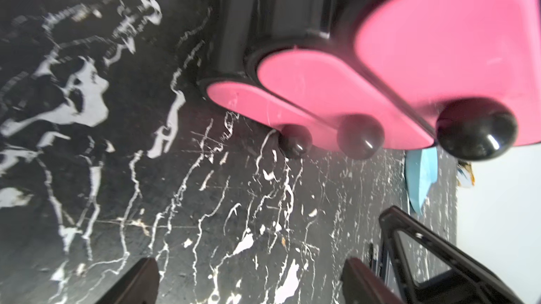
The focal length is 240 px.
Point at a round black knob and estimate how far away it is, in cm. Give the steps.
Position in the image: (476, 128)
Edge pixels: (476, 98), (476, 160)
Span in pixels = 160 - 98 = 62 px
Physical span ~ 2.8 cm
Depth = focal length * physical span / span in pixels = 240 * 2.8 / 62 = 10.8 cm
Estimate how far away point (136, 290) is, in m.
0.077
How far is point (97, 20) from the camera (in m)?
0.153
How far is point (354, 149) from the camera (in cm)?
16.1
